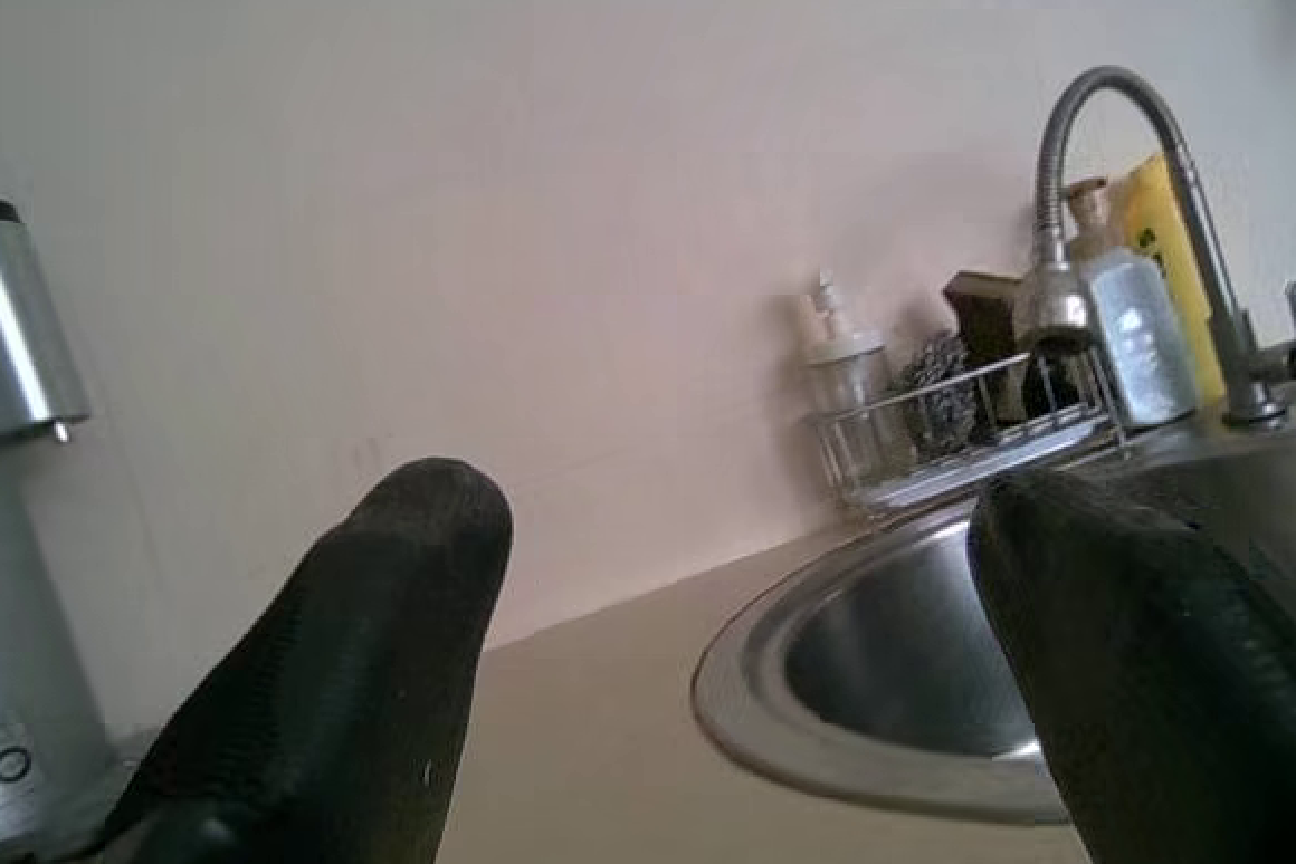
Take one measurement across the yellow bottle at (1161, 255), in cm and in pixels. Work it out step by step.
Physical size ≈ 18.5 cm
Endpoints: (1135, 168), (1207, 403)
Size in pixels = √((1207 - 1135)² + (403 - 168)²) = 246 px
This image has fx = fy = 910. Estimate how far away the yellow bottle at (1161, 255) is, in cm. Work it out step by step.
Distance = focal length × physical size / size in pixels = 910 × 18.5 / 246 = 68.4 cm
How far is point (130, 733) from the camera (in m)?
0.619
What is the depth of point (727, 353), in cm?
66.7
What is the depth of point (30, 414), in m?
0.527
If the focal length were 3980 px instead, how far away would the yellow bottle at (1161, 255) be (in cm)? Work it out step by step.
Distance = focal length × physical size / size in pixels = 3980 × 18.5 / 246 = 299.3 cm
